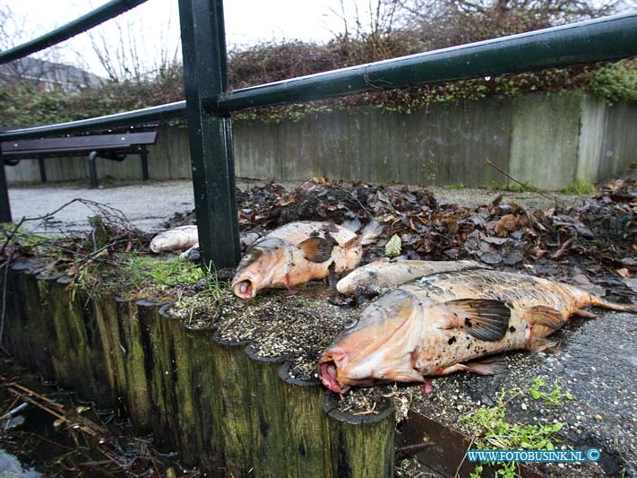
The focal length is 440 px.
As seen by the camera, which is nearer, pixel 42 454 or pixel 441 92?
pixel 42 454

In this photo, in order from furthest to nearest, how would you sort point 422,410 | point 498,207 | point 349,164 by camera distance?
point 349,164, point 498,207, point 422,410

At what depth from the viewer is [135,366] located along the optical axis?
247 centimetres

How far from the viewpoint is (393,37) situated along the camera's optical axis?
819 cm

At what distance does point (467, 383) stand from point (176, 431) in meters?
1.60

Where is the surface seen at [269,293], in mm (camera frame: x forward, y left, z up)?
(2294, 254, -282)

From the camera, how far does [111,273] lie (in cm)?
268

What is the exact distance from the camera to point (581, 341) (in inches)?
71.3

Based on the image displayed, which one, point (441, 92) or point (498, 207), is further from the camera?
point (441, 92)

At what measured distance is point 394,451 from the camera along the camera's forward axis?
1396 millimetres

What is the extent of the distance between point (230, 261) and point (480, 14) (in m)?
7.71

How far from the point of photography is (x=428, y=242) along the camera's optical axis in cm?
310

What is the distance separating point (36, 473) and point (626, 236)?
3.99 metres

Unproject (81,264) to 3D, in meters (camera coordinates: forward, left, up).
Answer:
(2.64, 1.40, -0.15)

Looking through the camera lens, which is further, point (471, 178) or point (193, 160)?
point (471, 178)

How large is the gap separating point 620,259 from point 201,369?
269cm

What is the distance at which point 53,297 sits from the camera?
284 cm

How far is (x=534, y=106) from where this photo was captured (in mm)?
7102

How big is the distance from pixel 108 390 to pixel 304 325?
63.1 inches

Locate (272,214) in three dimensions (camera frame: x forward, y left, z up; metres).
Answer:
(3.88, 0.40, 0.21)

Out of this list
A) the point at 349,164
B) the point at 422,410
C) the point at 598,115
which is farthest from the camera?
the point at 349,164

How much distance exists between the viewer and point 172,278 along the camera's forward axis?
2470mm

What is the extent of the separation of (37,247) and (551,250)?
3749mm
